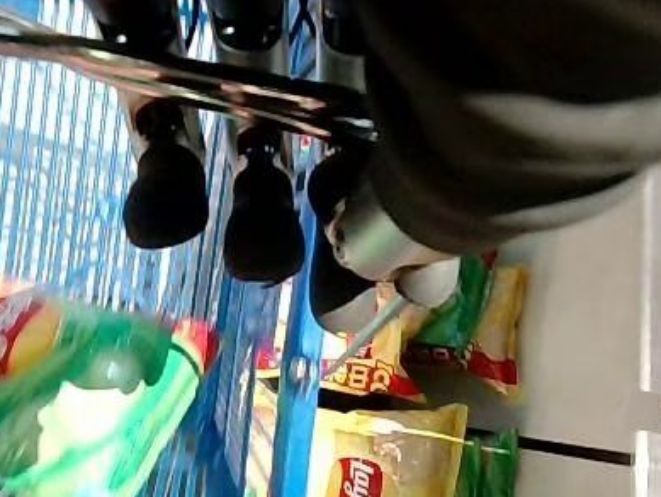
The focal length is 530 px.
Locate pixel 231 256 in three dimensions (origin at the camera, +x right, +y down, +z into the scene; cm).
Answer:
(-2.3, 0.2, 12.3)

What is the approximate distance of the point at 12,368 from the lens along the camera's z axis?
0.236m

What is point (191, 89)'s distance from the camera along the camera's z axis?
10.7 cm

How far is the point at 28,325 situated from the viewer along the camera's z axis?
0.249 meters

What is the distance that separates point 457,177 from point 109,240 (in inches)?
12.82

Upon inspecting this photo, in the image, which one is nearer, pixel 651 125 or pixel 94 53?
pixel 651 125

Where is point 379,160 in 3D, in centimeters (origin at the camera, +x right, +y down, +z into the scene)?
(0.7, -1.3, 8.6)

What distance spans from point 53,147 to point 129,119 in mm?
256

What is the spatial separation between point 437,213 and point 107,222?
0.320m

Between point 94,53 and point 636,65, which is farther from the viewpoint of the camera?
point 94,53

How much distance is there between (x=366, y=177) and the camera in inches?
3.78

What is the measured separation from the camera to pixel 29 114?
1.107 ft

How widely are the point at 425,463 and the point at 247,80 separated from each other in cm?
78.1

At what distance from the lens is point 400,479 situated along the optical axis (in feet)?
2.526

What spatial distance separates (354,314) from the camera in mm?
137

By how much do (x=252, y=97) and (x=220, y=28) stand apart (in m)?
0.021

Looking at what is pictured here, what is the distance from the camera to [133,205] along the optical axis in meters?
0.118

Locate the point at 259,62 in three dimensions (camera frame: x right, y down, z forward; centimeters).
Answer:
(-1.7, -4.3, 12.6)

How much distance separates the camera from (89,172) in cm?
35.0
